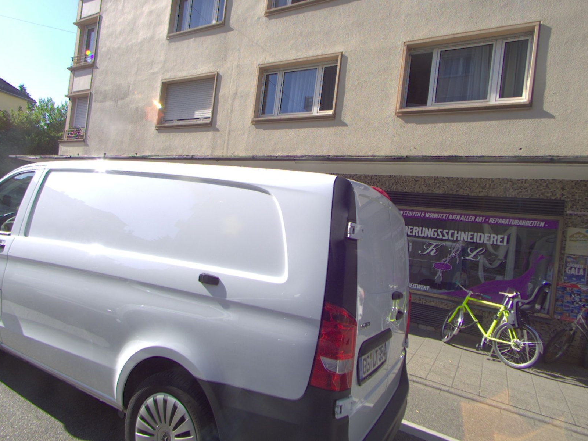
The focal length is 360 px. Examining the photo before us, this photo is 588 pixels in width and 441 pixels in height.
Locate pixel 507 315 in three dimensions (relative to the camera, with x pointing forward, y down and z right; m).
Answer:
(5.78, 1.41, 3.31)

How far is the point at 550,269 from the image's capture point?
7.31 m

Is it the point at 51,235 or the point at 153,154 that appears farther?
the point at 153,154

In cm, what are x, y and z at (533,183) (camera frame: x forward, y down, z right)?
(657, -61, 416)

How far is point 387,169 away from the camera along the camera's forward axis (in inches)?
288

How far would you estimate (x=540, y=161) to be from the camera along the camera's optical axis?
555 cm

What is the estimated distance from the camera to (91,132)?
42.1 feet

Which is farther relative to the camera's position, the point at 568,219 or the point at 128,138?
the point at 128,138

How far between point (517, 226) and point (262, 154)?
5.70m

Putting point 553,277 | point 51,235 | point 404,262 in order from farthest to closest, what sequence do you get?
point 553,277, point 51,235, point 404,262

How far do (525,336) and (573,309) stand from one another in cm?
117

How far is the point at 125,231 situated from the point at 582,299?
6.97m

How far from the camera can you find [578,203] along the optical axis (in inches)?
246

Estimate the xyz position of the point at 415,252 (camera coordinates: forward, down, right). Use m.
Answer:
(2.95, 0.25, 0.97)

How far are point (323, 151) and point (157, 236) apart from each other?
6.66 meters

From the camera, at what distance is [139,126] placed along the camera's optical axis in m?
11.6

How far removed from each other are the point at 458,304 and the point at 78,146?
1335 cm

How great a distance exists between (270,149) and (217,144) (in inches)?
69.6

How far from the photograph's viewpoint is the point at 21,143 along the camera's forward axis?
3193cm

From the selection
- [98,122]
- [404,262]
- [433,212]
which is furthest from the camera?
[98,122]

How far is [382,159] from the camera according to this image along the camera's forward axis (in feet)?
21.7

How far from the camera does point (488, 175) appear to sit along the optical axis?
665cm
